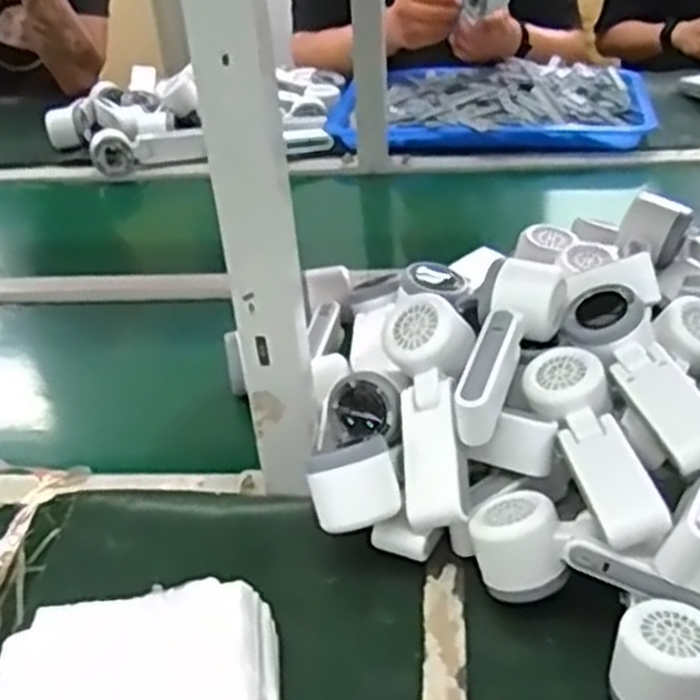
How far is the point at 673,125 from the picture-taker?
1.346 meters

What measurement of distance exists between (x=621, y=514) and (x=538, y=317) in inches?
6.81

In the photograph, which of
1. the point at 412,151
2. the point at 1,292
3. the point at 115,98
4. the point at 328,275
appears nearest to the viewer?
the point at 328,275

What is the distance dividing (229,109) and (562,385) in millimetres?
288

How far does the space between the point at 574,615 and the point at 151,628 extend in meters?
0.267

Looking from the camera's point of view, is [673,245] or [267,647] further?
[673,245]

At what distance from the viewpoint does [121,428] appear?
8.376 feet

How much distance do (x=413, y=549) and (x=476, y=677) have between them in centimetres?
9.3

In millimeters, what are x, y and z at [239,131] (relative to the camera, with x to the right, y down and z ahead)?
(-65, -128, 519)

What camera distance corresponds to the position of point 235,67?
497mm

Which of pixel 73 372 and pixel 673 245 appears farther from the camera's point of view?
pixel 73 372

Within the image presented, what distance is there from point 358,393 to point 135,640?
231mm

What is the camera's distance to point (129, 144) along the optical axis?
127.5 centimetres

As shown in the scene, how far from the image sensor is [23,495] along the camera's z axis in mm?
702

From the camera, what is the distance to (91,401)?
2522 millimetres

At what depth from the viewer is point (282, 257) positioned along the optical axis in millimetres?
569

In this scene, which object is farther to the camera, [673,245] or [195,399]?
[195,399]

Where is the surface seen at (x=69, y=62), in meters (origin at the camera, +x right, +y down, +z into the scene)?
(-0.505, -0.517, 1.597)

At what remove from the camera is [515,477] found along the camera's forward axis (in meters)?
0.622

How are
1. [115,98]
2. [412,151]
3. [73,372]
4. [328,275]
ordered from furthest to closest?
[73,372] > [115,98] > [412,151] > [328,275]

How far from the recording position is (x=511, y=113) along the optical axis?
1.265 meters

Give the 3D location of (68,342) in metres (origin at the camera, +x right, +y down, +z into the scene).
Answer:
(-0.770, -0.021, 2.413)

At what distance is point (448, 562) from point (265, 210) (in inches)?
10.68
